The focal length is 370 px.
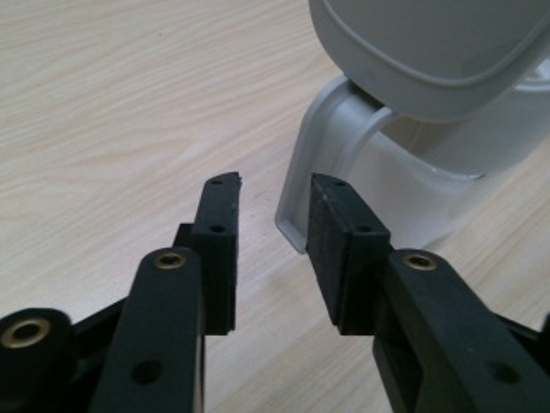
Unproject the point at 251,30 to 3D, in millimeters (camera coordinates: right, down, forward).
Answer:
(-21, -153, 322)

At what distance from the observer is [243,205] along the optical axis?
0.203 meters

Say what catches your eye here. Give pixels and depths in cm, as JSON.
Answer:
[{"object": "lid", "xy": [444, 42], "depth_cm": 9.2}]

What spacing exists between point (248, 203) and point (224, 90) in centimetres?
10.4

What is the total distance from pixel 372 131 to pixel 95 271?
0.136 meters

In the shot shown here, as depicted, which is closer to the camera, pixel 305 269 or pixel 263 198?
pixel 305 269

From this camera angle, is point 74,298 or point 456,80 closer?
point 456,80

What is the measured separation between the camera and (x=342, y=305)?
0.283 feet

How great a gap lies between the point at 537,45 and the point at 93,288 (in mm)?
175

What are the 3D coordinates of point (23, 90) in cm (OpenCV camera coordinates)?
(-17.2, -7.9, 24.2)

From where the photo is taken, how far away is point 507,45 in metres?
0.081

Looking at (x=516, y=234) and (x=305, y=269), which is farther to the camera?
(x=516, y=234)

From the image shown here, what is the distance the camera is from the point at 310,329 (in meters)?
0.165

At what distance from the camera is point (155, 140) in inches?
8.90

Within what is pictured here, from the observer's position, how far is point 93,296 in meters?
0.162

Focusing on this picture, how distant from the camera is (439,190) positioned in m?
0.143

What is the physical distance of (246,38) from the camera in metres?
0.312

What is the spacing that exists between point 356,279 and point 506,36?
0.060 m
